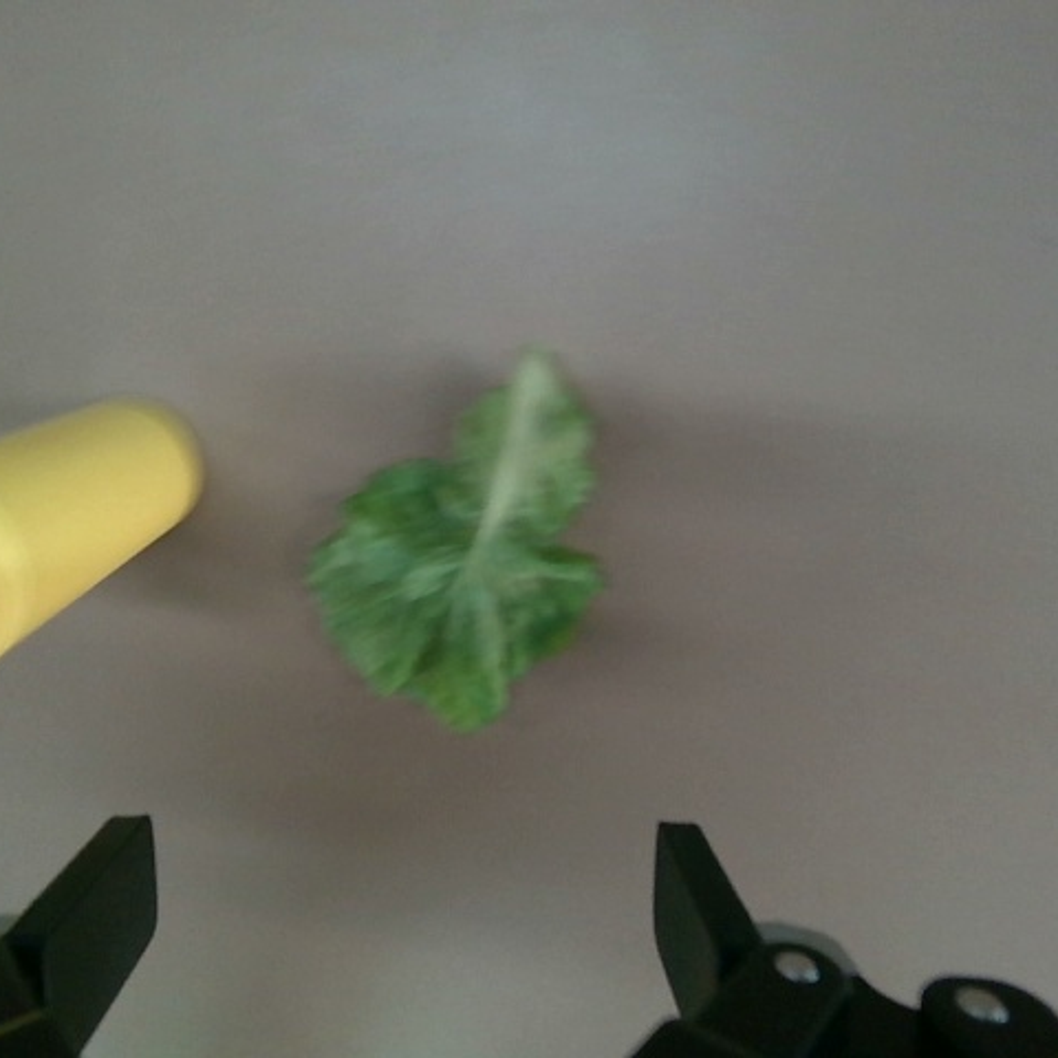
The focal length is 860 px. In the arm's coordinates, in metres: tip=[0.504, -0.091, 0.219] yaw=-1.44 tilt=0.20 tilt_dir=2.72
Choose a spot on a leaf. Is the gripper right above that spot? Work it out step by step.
Leaf: pixel (446, 585)
Where the gripper would land: (484, 550)
Offset right in the picture ≈ -0.016 m
Offset up in the picture ≈ -0.017 m
Picture right, in the arm's axes = (cos(yaw), sin(yaw)) = (cos(-1.44), sin(-1.44)) = (0.130, -0.991)
Picture up, in the arm's axes = (-sin(yaw), cos(yaw)) = (0.991, 0.130)
Move = offset right × picture right + offset up × picture up = -0.016 × (0.130, -0.991) + (-0.017) × (0.991, 0.130) = (-0.019, 0.014) m
Goal = tip + move = (0.504, -0.091) + (-0.019, 0.014) = (0.485, -0.077) m
Distance to move = √((-0.019)² + 0.014²) = 0.024 m
Lined up (within 0.02 m)? 0.024 ≥ 0.02, so no
